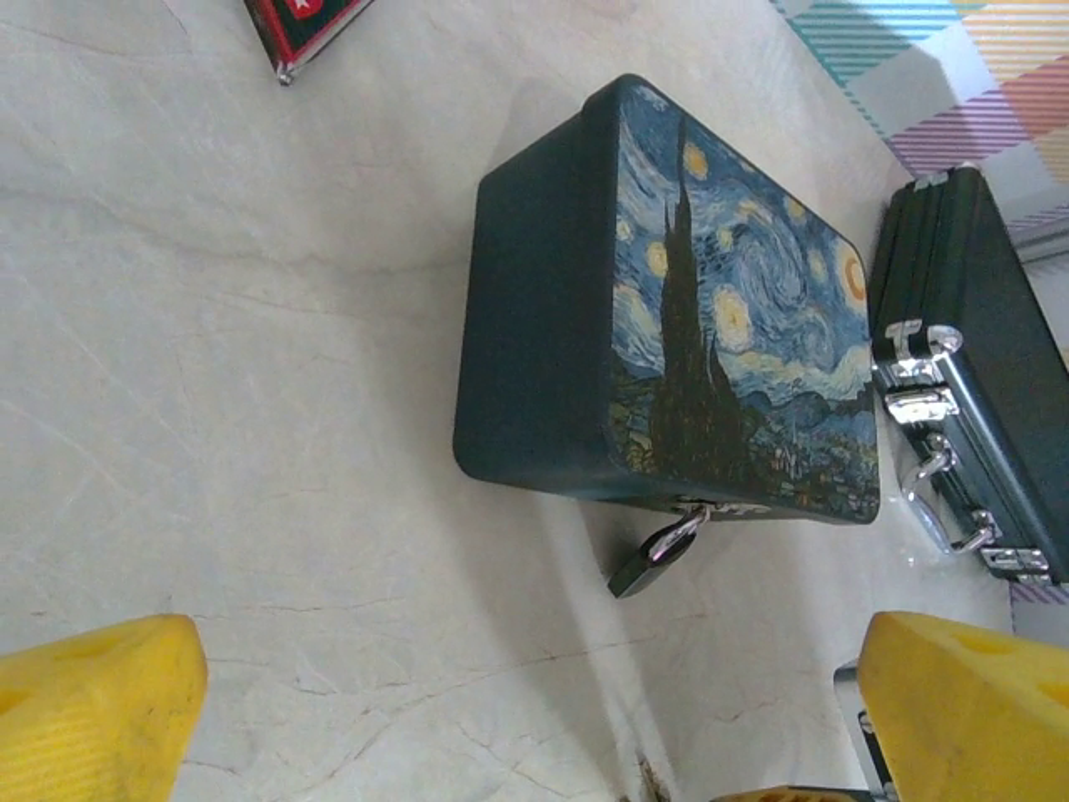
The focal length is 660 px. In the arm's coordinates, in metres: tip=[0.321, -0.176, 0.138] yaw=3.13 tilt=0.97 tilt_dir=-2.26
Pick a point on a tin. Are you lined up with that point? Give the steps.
Tin: at (735, 335)
Where the gripper would land if it went straight down: (235, 612)
Gap right in the picture ≈ 0.127 m
Gap up in the picture ≈ 0.088 m
Picture right, in the arm's axes = (cos(yaw), sin(yaw)) = (cos(3.13), sin(3.13)) = (-1.000, 0.012)
Picture up, in the arm's axes = (-sin(yaw), cos(yaw)) = (-0.012, -1.000)
Move = gap right × picture right + gap up × picture up = 0.127 × (-1.000, 0.012) + 0.088 × (-0.012, -1.000) = (-0.128, -0.086) m
Target = tip + move = (0.321, -0.176) + (-0.128, -0.086) = (0.193, -0.262) m
Length of the move = √((-0.128)² + (-0.086)²) = 0.154 m
Lined up (within 0.02 m)? 0.154 ≥ 0.02, so no
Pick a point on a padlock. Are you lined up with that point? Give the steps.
Padlock: at (657, 560)
Where the gripper would land if it went straight down: (235, 612)
Gap right in the picture ≈ 0.144 m
Gap up in the picture ≈ 0.015 m
Picture right, in the arm's axes = (cos(yaw), sin(yaw)) = (cos(3.13), sin(3.13)) = (-1.000, 0.012)
Picture up, in the arm's axes = (-sin(yaw), cos(yaw)) = (-0.012, -1.000)
Move = gap right × picture right + gap up × picture up = 0.144 × (-1.000, 0.012) + 0.015 × (-0.012, -1.000) = (-0.144, -0.013) m
Target = tip + move = (0.321, -0.176) + (-0.144, -0.013) = (0.177, -0.189) m
Length of the move = √((-0.144)² + (-0.013)²) = 0.145 m
Lined up (within 0.02 m)? 0.145 ≥ 0.02, so no
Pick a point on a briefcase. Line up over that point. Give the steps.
Briefcase: at (969, 351)
Where the gripper would land if it went straight down: (235, 612)
Gap right in the picture ≈ 0.414 m
Gap up in the picture ≈ 0.145 m
Picture right, in the arm's axes = (cos(yaw), sin(yaw)) = (cos(3.13), sin(3.13)) = (-1.000, 0.012)
Picture up, in the arm's axes = (-sin(yaw), cos(yaw)) = (-0.012, -1.000)
Move = gap right × picture right + gap up × picture up = 0.414 × (-1.000, 0.012) + 0.145 × (-0.012, -1.000) = (-0.416, -0.140) m
Target = tip + move = (0.321, -0.176) + (-0.416, -0.140) = (-0.095, -0.316) m
Length of the move = √((-0.416)² + (-0.140)²) = 0.439 m
Lined up to begin with (within 0.02 m)? 0.439 ≥ 0.02, so no
